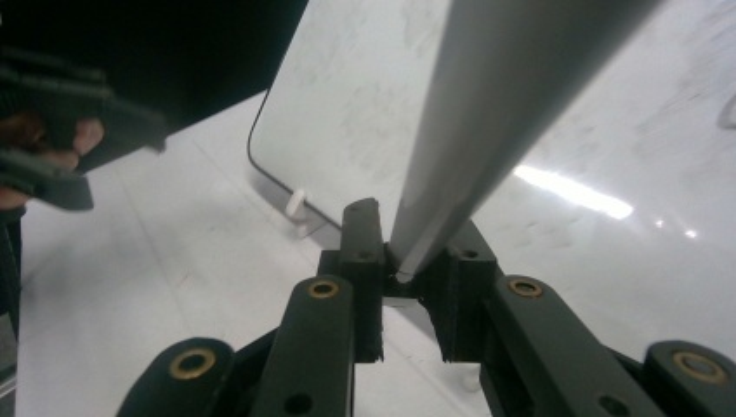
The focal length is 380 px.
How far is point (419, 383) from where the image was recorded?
198 millimetres

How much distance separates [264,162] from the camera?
1.103 ft

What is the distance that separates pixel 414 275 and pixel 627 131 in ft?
0.42

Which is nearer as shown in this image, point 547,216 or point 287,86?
point 547,216

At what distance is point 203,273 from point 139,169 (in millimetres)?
230

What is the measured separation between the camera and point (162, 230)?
1.149 feet

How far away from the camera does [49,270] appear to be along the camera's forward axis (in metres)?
0.34

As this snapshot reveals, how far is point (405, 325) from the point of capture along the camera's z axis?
22.5 cm

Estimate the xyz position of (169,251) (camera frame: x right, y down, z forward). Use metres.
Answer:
(-0.171, 0.037, 0.325)

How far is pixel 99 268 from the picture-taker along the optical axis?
0.32 metres

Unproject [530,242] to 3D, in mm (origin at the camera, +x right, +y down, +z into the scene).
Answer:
(75, 16, 174)

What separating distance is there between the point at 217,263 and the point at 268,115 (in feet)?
0.46

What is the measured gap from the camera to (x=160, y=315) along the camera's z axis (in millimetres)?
271

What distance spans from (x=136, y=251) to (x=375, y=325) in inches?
12.94

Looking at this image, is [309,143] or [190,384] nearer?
[190,384]

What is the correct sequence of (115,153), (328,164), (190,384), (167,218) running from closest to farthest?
(190,384) → (328,164) → (167,218) → (115,153)

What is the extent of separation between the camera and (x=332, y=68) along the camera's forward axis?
300 mm

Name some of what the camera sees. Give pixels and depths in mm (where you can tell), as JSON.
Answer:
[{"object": "marker", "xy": [486, 113]}, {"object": "board", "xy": [348, 105], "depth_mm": 278}]
